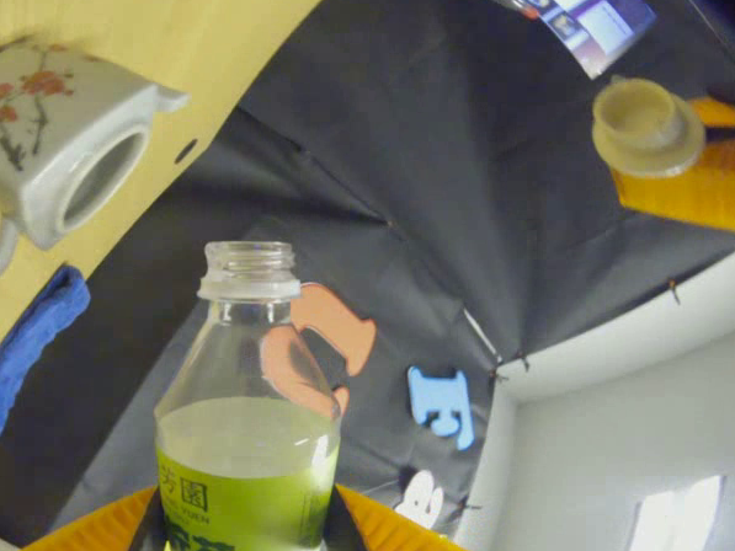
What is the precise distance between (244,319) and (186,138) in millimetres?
567

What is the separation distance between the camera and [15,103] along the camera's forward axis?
0.209 ft

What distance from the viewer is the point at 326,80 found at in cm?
87.8

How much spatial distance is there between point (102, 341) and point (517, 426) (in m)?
2.688

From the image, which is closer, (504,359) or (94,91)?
(94,91)

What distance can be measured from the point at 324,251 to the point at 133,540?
0.995 meters

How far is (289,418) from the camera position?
0.105 metres

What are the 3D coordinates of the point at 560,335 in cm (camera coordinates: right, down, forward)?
(88.1, 26.1, 159.7)

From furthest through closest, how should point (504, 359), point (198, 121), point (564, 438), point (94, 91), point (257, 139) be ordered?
point (564, 438)
point (504, 359)
point (257, 139)
point (198, 121)
point (94, 91)

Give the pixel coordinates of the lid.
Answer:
[646,127]

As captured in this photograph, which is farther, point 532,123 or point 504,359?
point 504,359

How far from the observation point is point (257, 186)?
0.959 metres

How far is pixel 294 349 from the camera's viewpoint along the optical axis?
12.0 cm

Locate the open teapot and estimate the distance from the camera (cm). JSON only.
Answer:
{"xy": [41, 156], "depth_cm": 6.6}

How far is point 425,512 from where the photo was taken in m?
1.076

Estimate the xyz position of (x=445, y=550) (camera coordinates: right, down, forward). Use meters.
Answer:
(0.029, 0.085, 0.086)

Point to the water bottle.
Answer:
[249, 456]

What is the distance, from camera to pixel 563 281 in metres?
1.274

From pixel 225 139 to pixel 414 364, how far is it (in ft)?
3.062

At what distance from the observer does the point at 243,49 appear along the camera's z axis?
0.456 metres
